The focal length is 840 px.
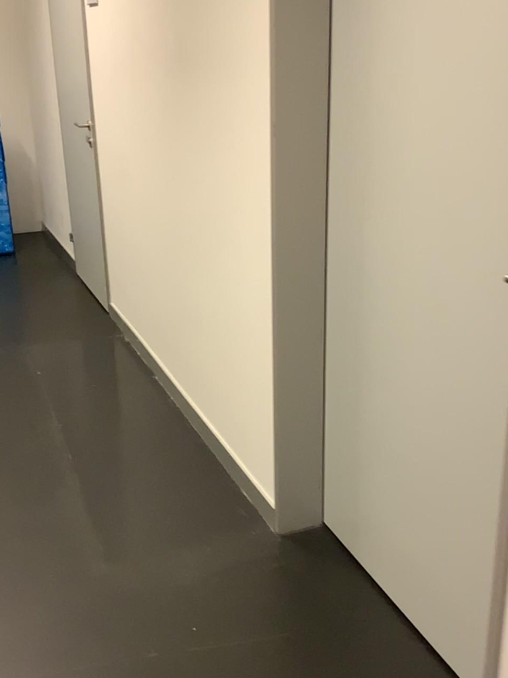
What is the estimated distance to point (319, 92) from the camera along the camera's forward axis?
218 cm

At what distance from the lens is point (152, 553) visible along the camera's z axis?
2.51 metres

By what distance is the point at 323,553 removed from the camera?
2.50 m

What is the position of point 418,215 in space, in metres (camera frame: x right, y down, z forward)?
(0.36, -0.27, 1.88)

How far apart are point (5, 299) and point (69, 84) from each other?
129 centimetres

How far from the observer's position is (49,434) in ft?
10.7

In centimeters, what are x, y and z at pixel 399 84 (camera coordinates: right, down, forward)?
(32, -56, 188)

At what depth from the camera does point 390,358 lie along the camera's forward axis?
2.08 m

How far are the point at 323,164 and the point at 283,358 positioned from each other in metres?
0.57

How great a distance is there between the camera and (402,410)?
2.06m

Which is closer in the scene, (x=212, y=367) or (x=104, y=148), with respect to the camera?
(x=212, y=367)

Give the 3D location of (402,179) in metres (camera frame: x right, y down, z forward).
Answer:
(0.34, -0.36, 1.92)

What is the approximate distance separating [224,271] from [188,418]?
0.90 meters

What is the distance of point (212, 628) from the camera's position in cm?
218

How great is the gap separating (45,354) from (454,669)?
8.78 ft

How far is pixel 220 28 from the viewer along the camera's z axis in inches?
96.3

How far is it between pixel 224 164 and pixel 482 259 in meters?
1.11

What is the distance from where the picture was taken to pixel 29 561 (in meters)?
2.46

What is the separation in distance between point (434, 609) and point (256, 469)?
820mm
